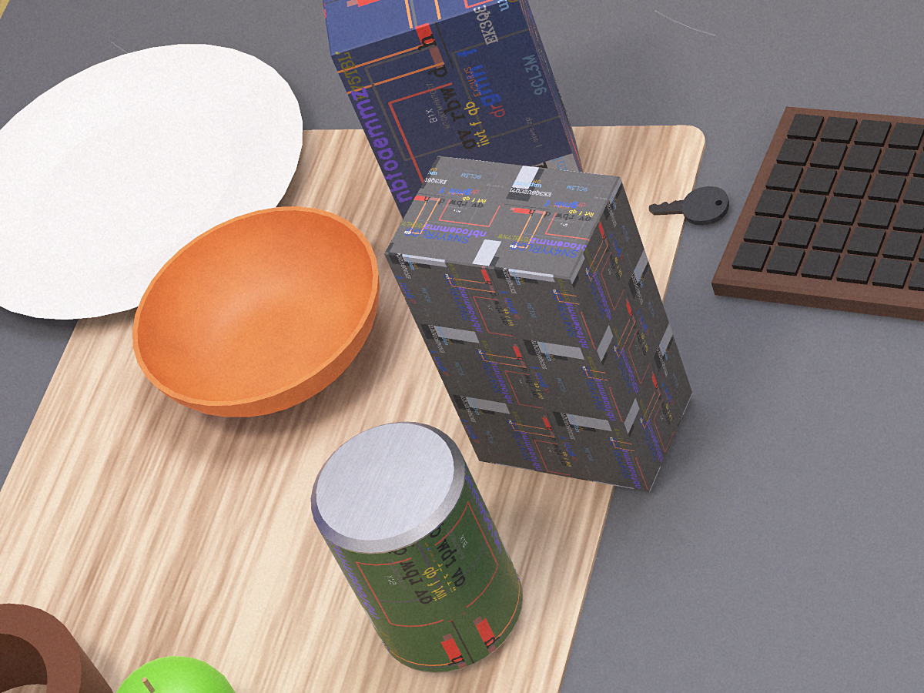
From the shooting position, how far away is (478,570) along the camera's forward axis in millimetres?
1072

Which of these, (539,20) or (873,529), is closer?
(873,529)

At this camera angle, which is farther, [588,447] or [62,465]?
[62,465]

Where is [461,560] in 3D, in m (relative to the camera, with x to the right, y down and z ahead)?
(0.000, 0.098, 1.059)

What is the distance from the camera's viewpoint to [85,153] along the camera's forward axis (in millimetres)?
1436

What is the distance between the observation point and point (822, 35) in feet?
4.356

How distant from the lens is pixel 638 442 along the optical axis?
1.127 m

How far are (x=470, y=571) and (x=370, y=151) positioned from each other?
377 mm

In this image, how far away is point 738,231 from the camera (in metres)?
1.230

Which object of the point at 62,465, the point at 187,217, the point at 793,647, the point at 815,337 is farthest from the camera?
the point at 187,217

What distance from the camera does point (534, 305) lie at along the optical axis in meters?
1.058

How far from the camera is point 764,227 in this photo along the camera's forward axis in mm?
1222

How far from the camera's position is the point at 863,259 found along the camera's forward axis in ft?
3.898

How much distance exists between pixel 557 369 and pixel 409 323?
193 mm

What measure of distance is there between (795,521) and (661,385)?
0.094m

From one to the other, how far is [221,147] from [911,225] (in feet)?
1.429

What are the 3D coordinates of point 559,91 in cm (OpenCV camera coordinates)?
(5.7, -15.0, 136.0)

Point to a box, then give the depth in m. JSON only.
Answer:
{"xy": [543, 319], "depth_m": 1.065}

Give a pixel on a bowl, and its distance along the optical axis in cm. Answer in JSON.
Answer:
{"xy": [258, 312], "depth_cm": 130.2}
